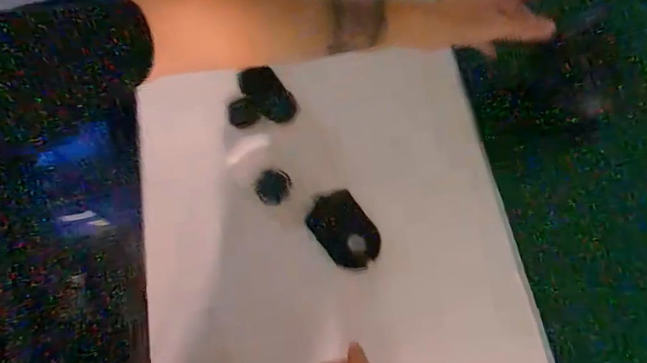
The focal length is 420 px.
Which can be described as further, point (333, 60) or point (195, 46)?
point (333, 60)

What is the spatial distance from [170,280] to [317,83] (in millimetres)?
280

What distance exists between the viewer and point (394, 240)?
527 millimetres

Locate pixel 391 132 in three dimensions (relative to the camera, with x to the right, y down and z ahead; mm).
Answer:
(86, -62, 534)

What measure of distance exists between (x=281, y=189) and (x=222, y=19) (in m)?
0.18

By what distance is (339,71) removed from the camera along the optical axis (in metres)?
0.51

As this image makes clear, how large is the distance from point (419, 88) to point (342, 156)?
12.5 cm

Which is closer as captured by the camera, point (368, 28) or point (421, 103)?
point (368, 28)

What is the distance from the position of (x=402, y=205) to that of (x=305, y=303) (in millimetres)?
173

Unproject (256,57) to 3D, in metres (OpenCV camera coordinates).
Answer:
(-0.063, -0.116, 0.396)

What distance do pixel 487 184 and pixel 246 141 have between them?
0.968 feet

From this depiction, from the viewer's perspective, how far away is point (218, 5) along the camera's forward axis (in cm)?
35.7

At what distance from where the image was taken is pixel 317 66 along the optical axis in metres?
0.51

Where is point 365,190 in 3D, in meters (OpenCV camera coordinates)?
(0.053, 0.011, 0.541)

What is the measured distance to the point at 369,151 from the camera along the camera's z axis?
539mm

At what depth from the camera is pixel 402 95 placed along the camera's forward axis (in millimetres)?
520

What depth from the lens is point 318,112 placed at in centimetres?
52.7

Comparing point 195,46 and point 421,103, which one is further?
point 421,103

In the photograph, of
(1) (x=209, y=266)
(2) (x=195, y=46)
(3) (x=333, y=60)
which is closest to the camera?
(2) (x=195, y=46)

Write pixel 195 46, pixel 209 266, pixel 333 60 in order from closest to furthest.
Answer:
pixel 195 46, pixel 209 266, pixel 333 60

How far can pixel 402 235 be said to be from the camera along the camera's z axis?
52.8 centimetres

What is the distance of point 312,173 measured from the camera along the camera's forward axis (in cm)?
53.4

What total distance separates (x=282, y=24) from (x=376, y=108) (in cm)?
18.6
